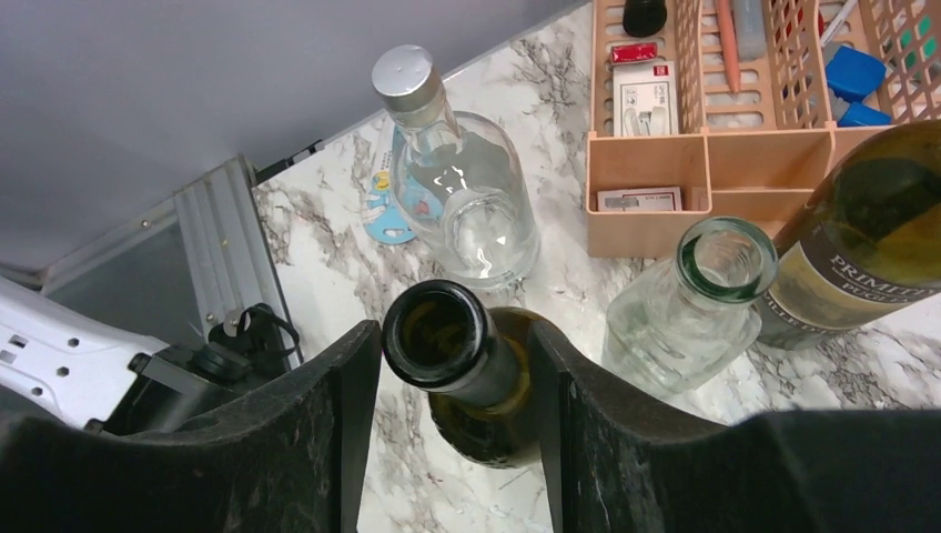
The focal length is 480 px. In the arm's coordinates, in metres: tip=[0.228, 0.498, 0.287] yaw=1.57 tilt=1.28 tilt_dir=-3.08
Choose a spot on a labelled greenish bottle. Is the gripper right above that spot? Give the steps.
Labelled greenish bottle: at (877, 233)
Where the gripper would land: (456, 330)
Error right in the image ~ 0.169 m
Error up in the image ~ 0.052 m
Image right, in the arm's axes = (cos(yaw), sin(yaw)) = (cos(1.57), sin(1.57)) = (0.001, 1.000)
Image up, in the arm's axes = (-sin(yaw), cos(yaw)) = (-1.000, 0.001)
Move = error right * image right + error up * image up = 0.169 * (0.001, 1.000) + 0.052 * (-1.000, 0.001) = (-0.052, 0.169) m
New position = tip + move = (0.228, 0.498) + (-0.052, 0.169) = (0.176, 0.667) m
Length of the move = sqrt((-0.052)**2 + 0.169**2) = 0.177 m
Lined up (within 0.02 m)? 0.177 >= 0.02, so no
